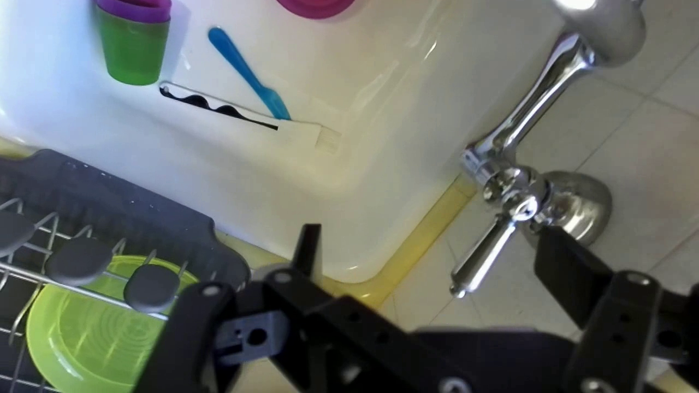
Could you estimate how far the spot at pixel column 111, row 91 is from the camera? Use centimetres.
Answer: 51.2 cm
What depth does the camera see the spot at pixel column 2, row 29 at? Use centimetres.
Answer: 39.4 cm
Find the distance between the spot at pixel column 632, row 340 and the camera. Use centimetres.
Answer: 8.4 cm
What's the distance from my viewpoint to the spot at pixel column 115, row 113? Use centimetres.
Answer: 50.1 cm
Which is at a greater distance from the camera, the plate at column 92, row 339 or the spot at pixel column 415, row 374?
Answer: The plate at column 92, row 339
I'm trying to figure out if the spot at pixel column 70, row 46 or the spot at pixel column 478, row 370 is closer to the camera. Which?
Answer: The spot at pixel column 478, row 370
